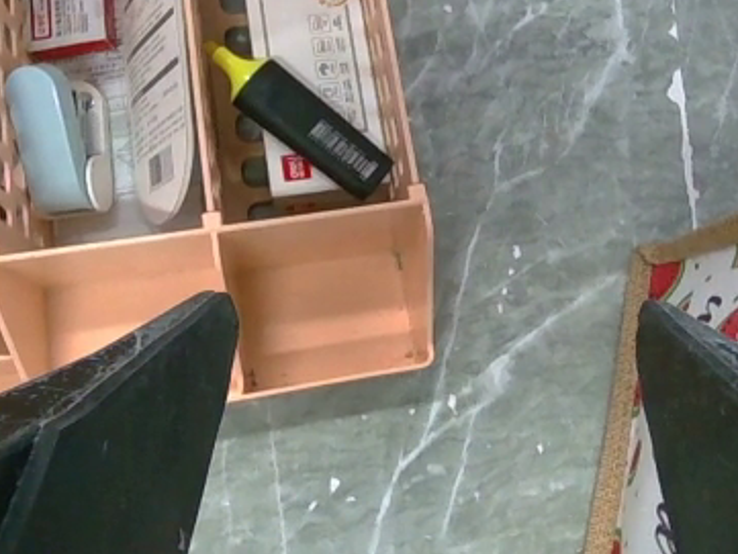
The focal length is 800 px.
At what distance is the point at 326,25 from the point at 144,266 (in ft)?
0.460

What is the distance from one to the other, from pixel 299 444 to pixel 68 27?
224 mm

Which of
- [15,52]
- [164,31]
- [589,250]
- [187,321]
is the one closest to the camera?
[187,321]

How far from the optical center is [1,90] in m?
0.335

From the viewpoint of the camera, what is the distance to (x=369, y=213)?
315 millimetres

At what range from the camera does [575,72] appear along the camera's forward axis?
0.429m

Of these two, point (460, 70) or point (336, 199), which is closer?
point (336, 199)

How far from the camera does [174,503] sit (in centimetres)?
12.1

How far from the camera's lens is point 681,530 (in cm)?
11.8

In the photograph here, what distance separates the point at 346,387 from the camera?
0.390 m

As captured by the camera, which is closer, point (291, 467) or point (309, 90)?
point (309, 90)

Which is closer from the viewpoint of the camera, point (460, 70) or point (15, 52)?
point (15, 52)

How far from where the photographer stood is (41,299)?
0.355 m

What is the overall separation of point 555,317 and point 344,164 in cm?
13.6

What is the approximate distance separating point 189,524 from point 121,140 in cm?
28.2

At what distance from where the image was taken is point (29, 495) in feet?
0.264

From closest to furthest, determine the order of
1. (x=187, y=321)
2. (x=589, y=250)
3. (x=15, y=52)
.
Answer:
1. (x=187, y=321)
2. (x=15, y=52)
3. (x=589, y=250)

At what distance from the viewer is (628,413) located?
392 millimetres

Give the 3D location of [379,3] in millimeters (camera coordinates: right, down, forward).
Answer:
(4, -119, 340)

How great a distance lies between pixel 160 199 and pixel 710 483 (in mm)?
282

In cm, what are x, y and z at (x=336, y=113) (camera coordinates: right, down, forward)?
(-1.4, -7.4, 35.8)

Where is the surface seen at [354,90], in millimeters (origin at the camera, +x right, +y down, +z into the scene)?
(-6, -88, 374)

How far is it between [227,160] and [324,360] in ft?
0.352
